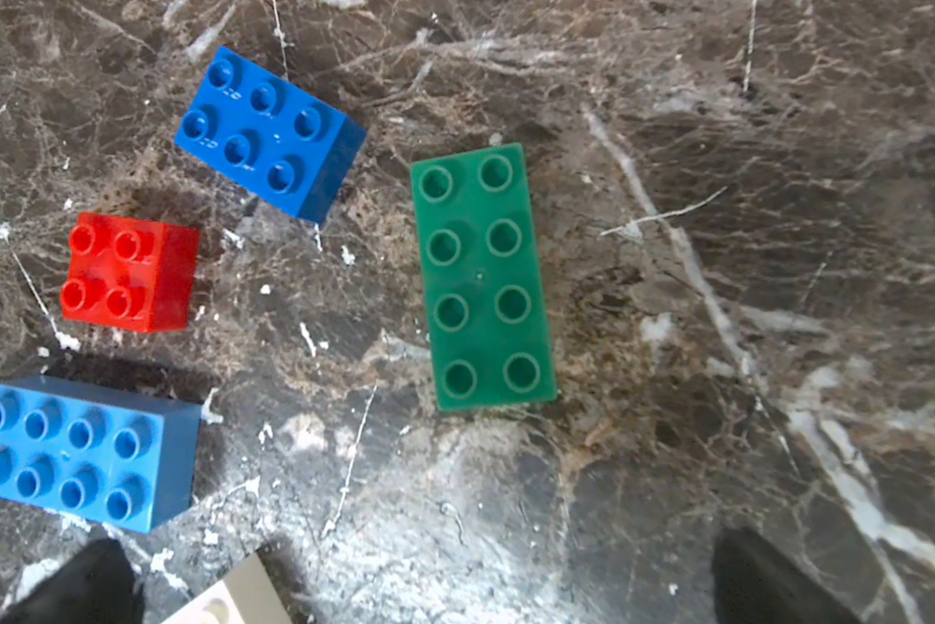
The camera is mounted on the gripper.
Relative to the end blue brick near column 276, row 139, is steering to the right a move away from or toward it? away from
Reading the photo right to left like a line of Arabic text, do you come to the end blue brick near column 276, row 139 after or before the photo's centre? after
